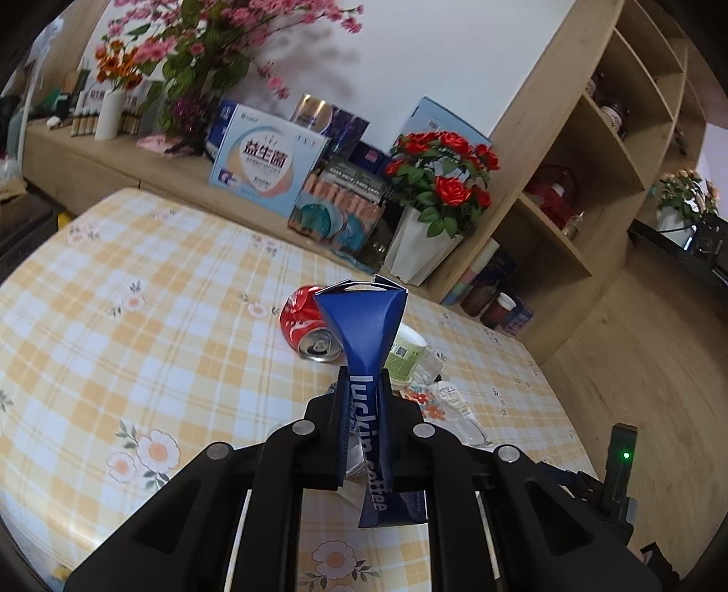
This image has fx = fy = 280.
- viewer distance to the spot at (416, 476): 6.3 centimetres.
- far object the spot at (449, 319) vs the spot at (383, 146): The spot at (383, 146).
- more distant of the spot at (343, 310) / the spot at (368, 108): The spot at (368, 108).
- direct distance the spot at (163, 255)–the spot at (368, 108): 80.5 centimetres.
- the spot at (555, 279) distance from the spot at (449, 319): 51.7 centimetres.
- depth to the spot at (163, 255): 32.9 centimetres.
